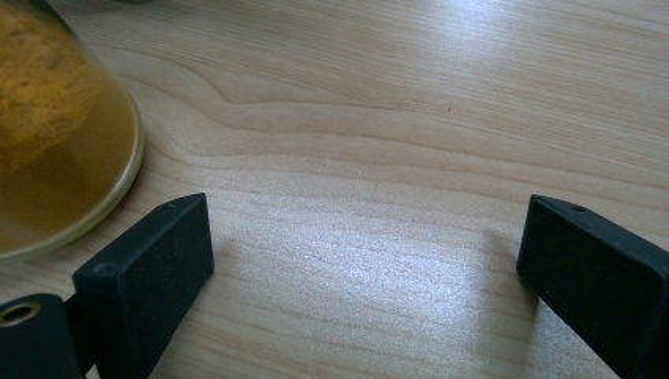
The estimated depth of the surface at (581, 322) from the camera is 0.06 m.
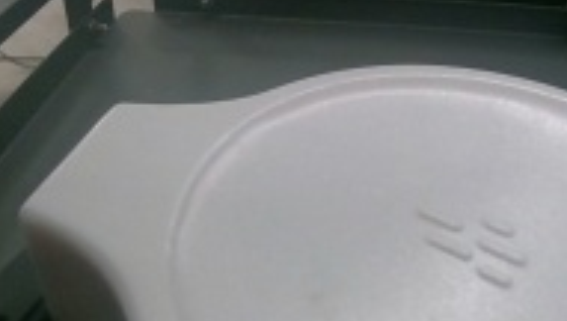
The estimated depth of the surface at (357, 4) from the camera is 0.37 m.
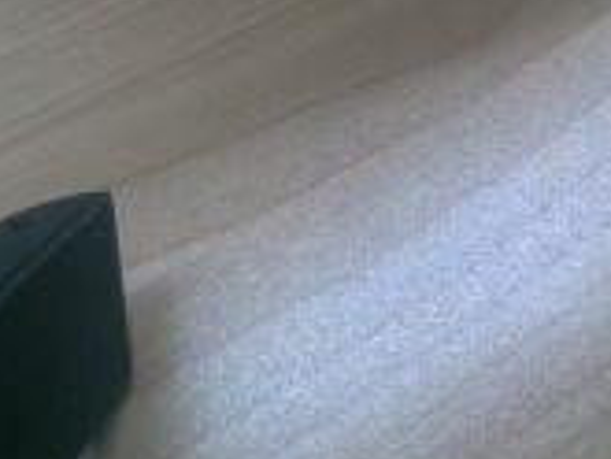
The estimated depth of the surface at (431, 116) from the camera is 0.13 m.
